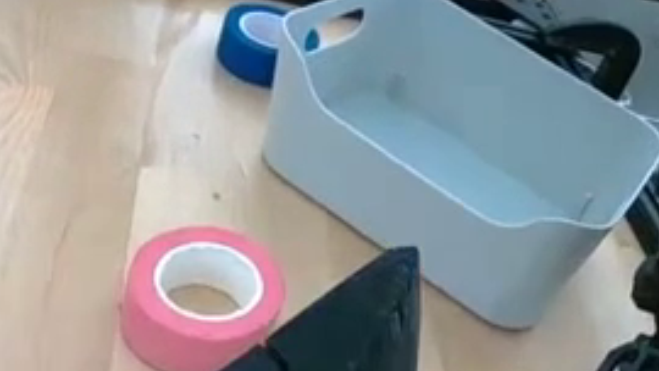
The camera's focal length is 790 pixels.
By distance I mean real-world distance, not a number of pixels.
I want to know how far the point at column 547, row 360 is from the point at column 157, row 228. 19.8 centimeters
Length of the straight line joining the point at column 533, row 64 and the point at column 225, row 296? 22.6 centimeters
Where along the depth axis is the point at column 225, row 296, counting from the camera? 36.2 centimeters
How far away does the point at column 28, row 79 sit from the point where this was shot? 44.3 centimeters
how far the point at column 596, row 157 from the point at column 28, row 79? 31.9 centimeters
